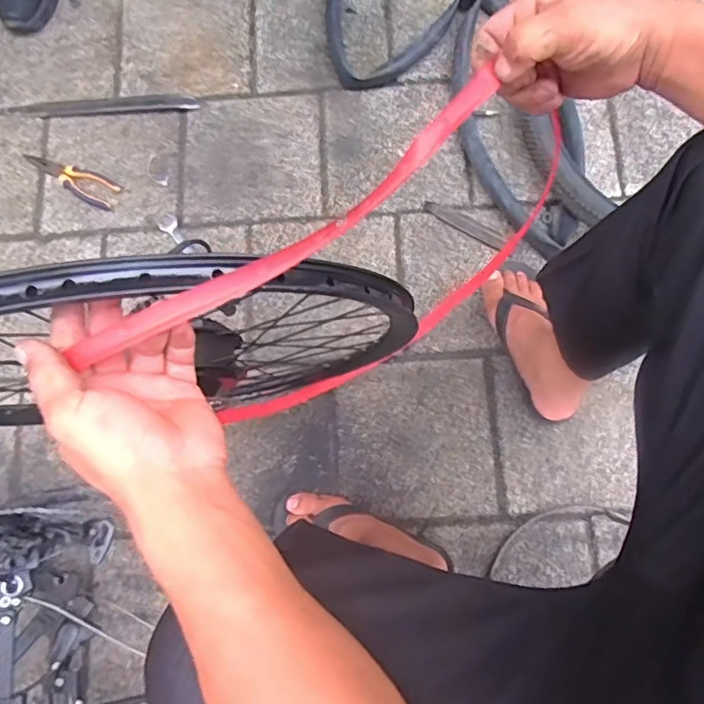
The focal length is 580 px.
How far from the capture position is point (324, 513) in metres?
0.820

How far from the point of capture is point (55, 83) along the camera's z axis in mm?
1032

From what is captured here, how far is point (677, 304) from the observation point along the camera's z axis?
1.508 feet

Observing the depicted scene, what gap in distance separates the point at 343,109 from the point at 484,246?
0.344 m

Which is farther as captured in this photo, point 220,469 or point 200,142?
point 200,142

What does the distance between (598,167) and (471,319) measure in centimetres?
34.0

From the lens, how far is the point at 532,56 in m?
0.395

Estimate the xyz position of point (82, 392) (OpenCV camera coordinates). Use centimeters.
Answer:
(-15.5, 2.4, 33.7)

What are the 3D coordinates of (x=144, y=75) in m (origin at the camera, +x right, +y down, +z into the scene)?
(-0.370, -0.492, 1.031)

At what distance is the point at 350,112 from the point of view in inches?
39.17

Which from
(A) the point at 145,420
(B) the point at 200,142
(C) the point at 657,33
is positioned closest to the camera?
(A) the point at 145,420

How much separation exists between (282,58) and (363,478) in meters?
0.740

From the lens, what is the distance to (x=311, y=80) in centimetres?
101.7

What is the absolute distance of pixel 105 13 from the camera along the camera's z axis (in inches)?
41.56

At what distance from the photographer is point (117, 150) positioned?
3.307 ft

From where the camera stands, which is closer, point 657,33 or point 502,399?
point 657,33

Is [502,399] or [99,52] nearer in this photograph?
[502,399]

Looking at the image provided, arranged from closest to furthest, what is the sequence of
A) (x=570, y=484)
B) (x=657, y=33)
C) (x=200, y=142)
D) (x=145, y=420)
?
(x=145, y=420) → (x=657, y=33) → (x=570, y=484) → (x=200, y=142)

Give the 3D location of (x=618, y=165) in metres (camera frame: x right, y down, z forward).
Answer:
(0.442, -0.309, 0.954)

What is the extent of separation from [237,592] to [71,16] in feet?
3.742

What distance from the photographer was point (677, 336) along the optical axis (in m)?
0.457

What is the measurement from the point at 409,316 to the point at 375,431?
1.185 ft

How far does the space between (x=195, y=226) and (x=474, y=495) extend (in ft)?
2.049
